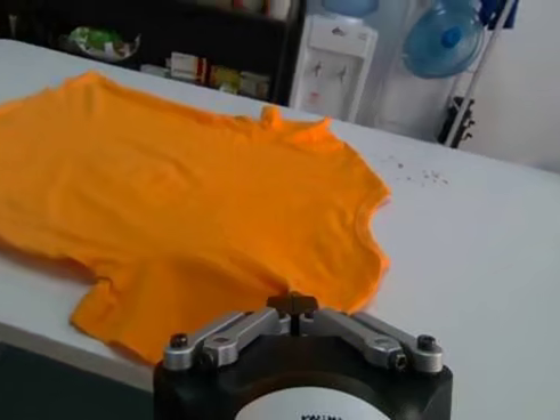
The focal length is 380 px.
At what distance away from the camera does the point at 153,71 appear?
6.115 ft

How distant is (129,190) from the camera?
0.412 m

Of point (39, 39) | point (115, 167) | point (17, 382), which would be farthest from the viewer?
point (39, 39)

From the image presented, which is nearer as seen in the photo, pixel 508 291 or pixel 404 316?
pixel 404 316

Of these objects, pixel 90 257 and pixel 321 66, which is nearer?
pixel 90 257

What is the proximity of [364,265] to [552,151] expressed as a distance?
2050 millimetres

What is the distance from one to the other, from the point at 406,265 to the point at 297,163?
0.728ft

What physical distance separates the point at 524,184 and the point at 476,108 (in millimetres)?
1445

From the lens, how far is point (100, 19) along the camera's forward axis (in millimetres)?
1970

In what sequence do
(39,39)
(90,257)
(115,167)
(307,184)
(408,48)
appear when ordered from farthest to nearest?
(39,39)
(408,48)
(307,184)
(115,167)
(90,257)

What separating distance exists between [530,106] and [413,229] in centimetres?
181.5

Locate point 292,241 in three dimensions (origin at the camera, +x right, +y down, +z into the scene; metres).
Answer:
(0.013, 0.033, 0.393)

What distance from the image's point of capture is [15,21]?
75.87 inches

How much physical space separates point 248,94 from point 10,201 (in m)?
1.629

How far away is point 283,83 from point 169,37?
25.70 inches

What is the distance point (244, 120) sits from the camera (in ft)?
2.041

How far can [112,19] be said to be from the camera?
1957 mm

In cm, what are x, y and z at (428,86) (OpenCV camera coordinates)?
(72.6, -60.6, 186.4)

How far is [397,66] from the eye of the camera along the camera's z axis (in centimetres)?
182.8

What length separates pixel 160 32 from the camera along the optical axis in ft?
6.368

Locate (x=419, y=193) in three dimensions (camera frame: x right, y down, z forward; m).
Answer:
(0.199, -0.023, 0.543)

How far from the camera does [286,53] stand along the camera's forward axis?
1.695m

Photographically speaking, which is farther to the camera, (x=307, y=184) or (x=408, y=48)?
(x=408, y=48)
